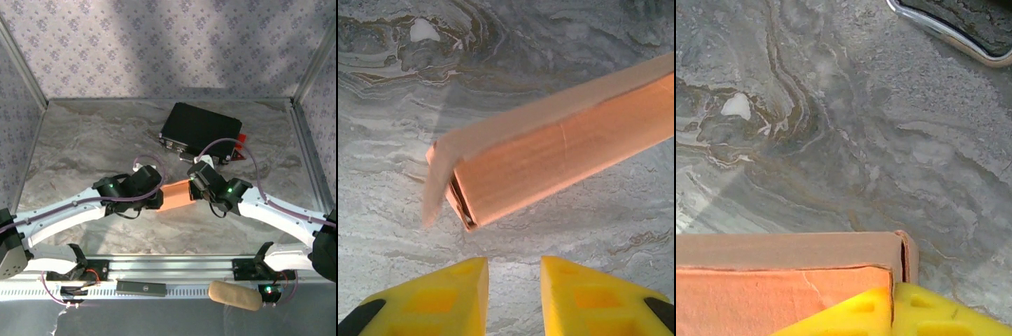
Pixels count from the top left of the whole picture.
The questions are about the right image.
am i left of the box seen at 726,303
Answer yes or no.
Answer:
no
